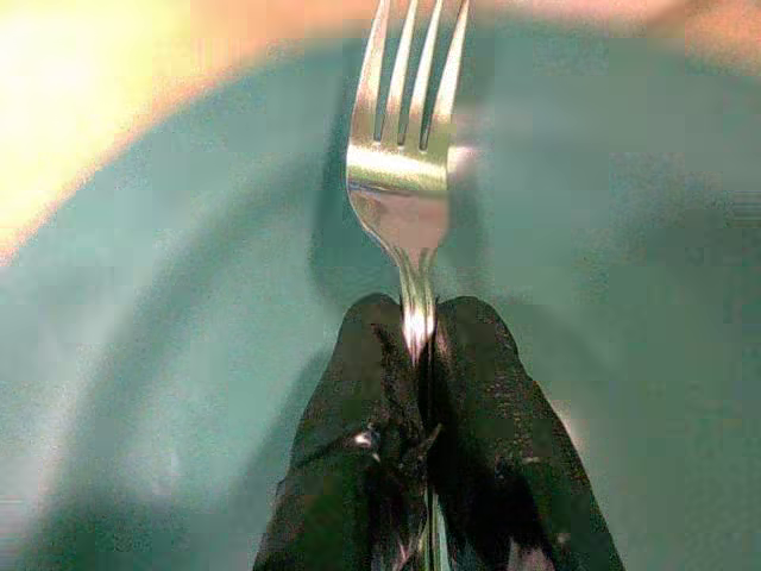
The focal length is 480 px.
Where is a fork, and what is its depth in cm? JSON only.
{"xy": [395, 163], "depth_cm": 11.6}
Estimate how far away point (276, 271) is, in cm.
11.4
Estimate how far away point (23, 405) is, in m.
0.09
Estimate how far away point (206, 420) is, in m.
0.10
